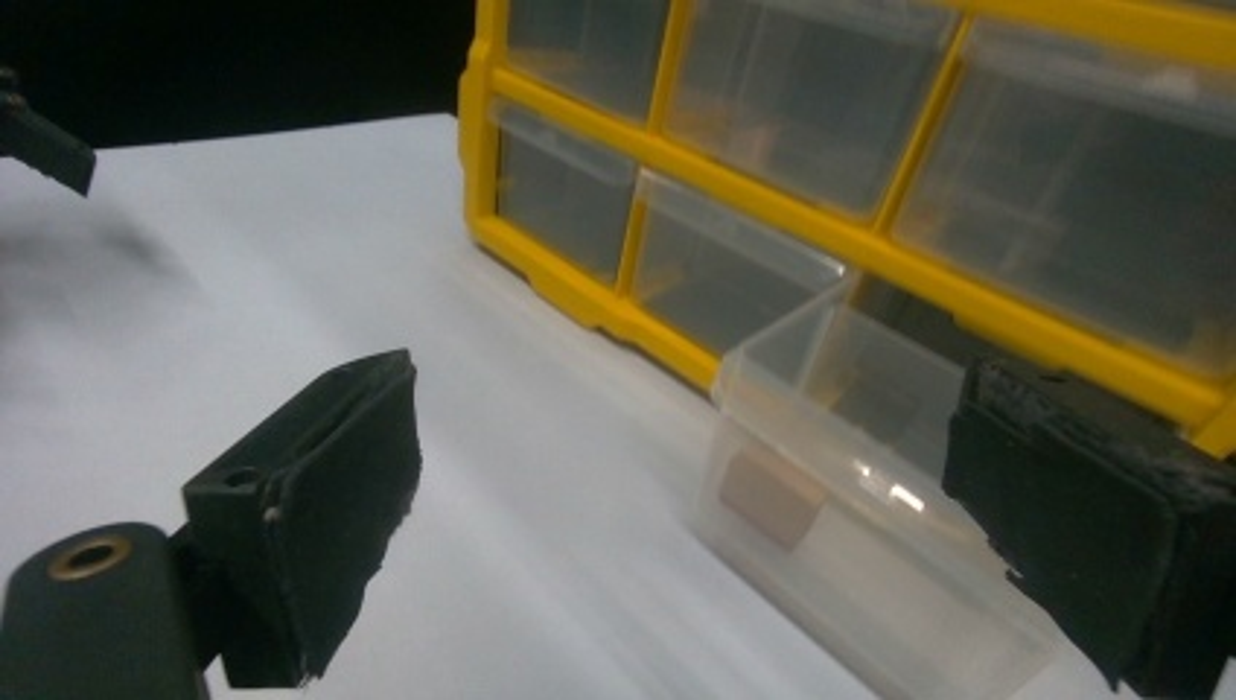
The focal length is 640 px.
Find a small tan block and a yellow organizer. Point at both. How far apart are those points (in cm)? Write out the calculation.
Small tan block: at (773, 494), depth ≈ 21.2 cm
Yellow organizer: at (980, 144), depth ≈ 22.0 cm
Gap in the image plane ≈ 14.2 cm
Depth gap = 22.0 − 21.2 = 0.8 cm
Total distance = √(gap in the image plane² + depth gap²) = √(14.2² + 0.8²) = 14.2 cm
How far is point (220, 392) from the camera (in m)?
0.294
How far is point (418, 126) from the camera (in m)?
0.604
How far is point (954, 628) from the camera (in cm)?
18.5
